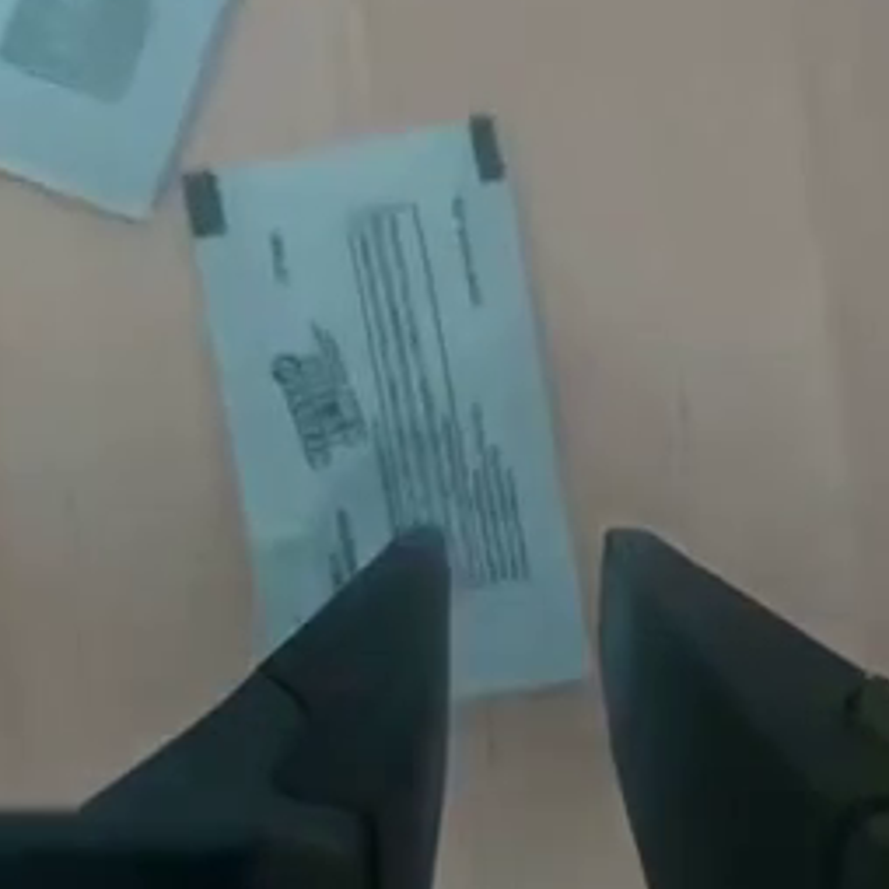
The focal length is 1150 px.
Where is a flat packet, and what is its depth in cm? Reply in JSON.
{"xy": [421, 498], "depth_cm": 12.5}
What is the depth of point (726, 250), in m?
0.124
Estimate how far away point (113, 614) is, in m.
0.125
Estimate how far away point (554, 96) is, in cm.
12.5
